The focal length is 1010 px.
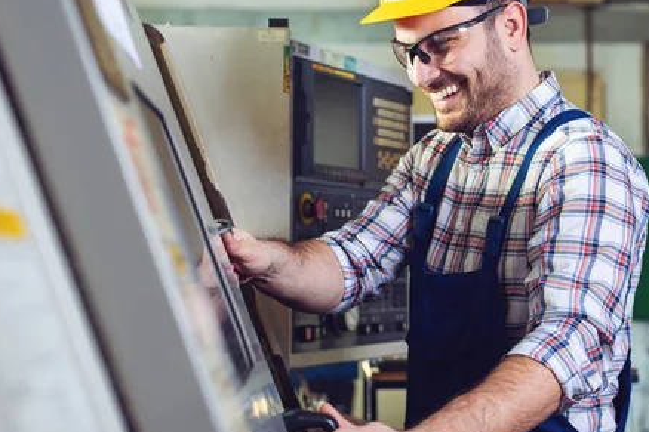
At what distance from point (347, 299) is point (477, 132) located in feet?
1.21

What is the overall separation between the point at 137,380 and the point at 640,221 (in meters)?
1.19

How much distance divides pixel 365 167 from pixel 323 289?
2.20 ft

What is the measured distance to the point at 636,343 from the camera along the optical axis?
517cm

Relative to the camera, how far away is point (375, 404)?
3.05m

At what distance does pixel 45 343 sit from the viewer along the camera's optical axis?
1.26 feet

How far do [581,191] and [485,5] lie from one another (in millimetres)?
447

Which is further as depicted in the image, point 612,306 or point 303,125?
point 303,125

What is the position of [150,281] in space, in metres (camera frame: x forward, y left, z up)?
(0.45, 0.08, -0.03)

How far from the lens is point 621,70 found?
5.25 metres

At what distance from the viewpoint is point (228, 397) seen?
1.98 ft

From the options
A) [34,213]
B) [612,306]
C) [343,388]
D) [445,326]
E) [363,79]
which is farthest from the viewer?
[343,388]

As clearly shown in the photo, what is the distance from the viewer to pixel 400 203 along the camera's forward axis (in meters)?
1.82

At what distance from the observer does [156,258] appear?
454 millimetres

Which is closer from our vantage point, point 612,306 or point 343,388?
point 612,306

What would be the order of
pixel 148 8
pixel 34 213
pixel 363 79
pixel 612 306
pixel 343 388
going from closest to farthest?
pixel 34 213
pixel 612 306
pixel 363 79
pixel 343 388
pixel 148 8

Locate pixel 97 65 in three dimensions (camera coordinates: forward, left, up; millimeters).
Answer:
(485, 108, 71)

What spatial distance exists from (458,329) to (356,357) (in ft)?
2.16

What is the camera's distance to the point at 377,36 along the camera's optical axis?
5.17 meters

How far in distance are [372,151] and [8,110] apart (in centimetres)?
193

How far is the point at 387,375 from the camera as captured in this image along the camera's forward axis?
3.06 meters

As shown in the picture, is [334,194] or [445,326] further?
[334,194]

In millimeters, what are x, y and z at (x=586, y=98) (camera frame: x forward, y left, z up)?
(5189, -1355, 611)
